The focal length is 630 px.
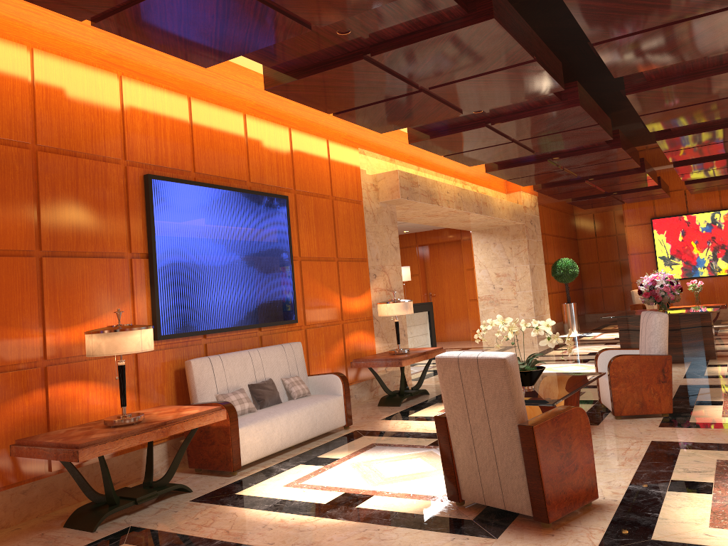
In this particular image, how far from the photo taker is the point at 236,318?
626 centimetres

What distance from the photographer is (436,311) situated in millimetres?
17282

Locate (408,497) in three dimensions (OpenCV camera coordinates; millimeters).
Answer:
(294, 1653, 4175)

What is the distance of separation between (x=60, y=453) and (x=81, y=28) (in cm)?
338

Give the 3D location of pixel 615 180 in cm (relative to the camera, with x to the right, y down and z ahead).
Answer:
(510, -136, 1277)

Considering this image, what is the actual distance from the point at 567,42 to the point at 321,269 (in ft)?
13.2

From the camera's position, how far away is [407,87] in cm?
596

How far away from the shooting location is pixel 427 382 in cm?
950

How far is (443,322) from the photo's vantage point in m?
17.2

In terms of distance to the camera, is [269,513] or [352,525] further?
[269,513]

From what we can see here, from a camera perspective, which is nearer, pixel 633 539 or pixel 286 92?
pixel 633 539

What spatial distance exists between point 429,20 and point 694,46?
2520mm

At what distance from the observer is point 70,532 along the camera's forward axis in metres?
4.06

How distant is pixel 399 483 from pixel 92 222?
3119mm

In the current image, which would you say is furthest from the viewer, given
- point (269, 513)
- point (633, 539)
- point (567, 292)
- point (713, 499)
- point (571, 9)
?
point (567, 292)

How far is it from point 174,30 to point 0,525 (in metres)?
3.54

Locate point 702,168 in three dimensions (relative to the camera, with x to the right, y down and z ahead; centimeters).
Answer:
(650, -153, 1211)

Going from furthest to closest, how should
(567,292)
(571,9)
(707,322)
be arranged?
(567,292)
(707,322)
(571,9)

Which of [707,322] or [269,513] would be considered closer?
[269,513]

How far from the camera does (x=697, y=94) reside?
7.01 meters

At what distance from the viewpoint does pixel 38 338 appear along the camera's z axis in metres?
4.55

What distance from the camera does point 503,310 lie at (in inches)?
574

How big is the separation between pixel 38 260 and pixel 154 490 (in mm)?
1877
